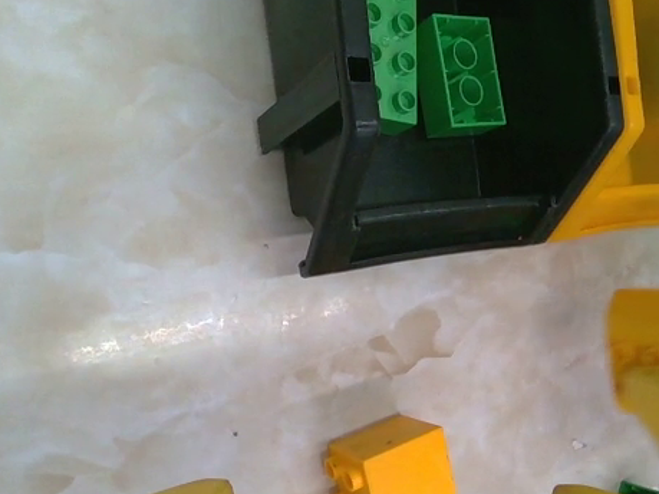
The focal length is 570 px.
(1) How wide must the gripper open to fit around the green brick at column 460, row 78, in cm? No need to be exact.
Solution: The width across the green brick at column 460, row 78 works out to 4 cm.
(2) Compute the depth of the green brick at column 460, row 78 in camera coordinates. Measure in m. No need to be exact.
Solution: Seen from the camera, the green brick at column 460, row 78 lies at a depth of 0.25 m.
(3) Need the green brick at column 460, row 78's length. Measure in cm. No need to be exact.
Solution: Tip to tip, the green brick at column 460, row 78 measures about 5 cm.
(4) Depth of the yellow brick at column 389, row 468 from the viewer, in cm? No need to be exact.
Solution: The yellow brick at column 389, row 468 has a depth from the camera of 22 cm.
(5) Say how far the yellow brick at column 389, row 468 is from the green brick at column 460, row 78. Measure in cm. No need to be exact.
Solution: distance from the yellow brick at column 389, row 468 to the green brick at column 460, row 78 is roughly 17 cm
